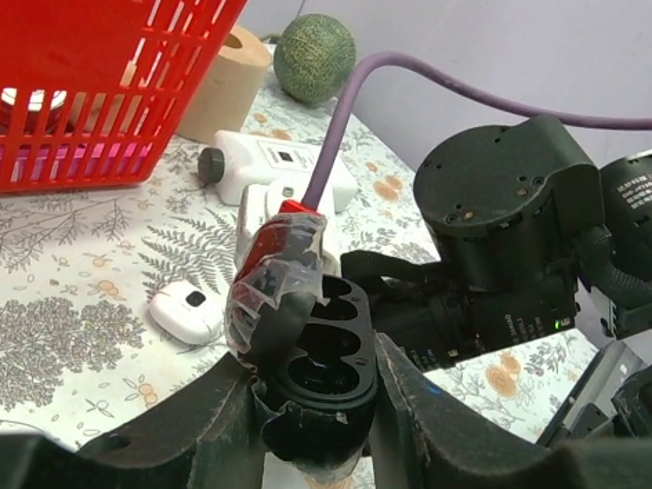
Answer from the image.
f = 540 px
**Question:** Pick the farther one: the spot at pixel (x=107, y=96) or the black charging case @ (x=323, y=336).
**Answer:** the spot at pixel (x=107, y=96)

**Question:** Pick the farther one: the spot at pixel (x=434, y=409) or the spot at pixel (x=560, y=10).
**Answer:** the spot at pixel (x=560, y=10)

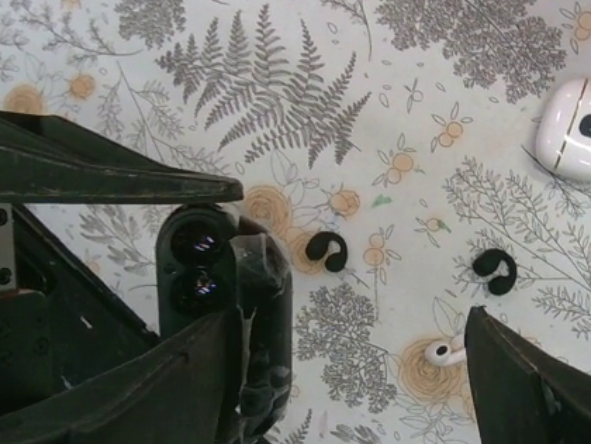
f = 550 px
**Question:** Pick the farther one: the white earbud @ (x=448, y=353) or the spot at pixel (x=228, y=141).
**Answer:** the spot at pixel (x=228, y=141)

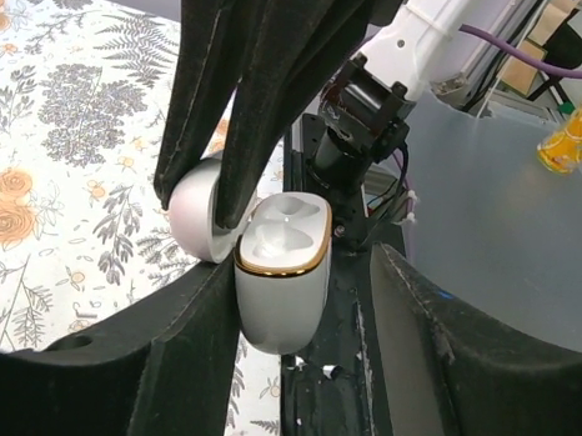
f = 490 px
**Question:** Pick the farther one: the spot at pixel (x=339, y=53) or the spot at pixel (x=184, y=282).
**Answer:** the spot at pixel (x=339, y=53)

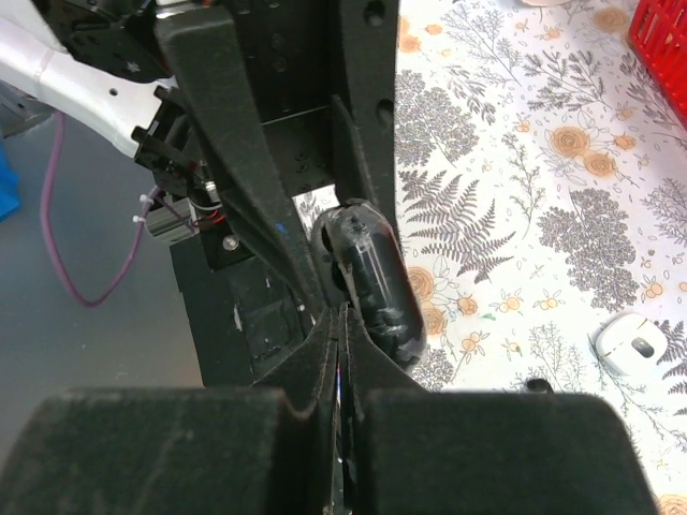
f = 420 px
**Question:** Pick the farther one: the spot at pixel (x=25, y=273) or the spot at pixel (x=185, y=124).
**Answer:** the spot at pixel (x=25, y=273)

